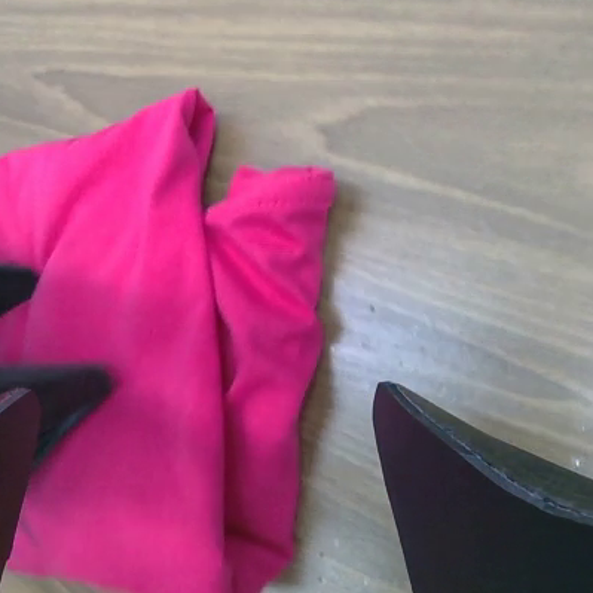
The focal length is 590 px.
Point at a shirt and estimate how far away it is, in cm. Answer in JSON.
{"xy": [147, 409], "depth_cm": 22.3}
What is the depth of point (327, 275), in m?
0.23
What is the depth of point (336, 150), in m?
0.24
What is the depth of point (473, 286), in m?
0.20
